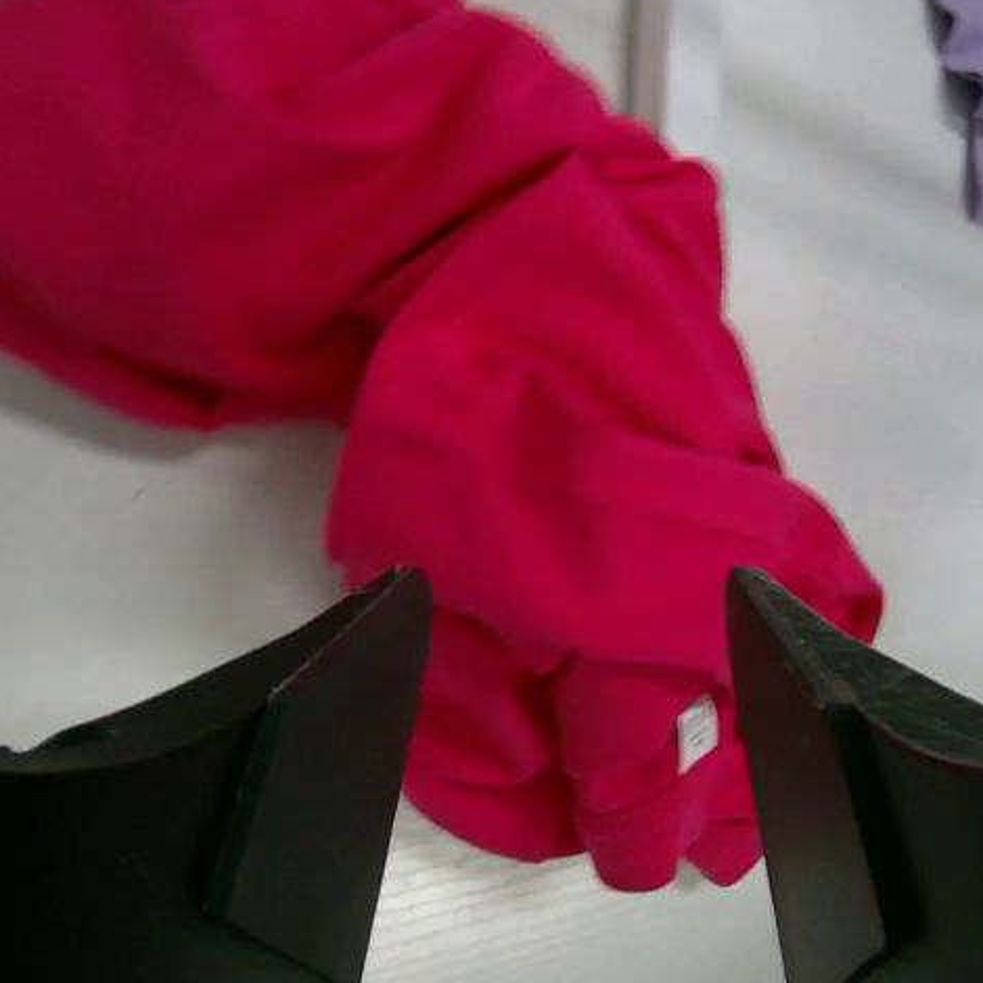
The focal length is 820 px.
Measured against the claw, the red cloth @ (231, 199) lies left.
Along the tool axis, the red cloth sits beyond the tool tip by 7.6 cm.
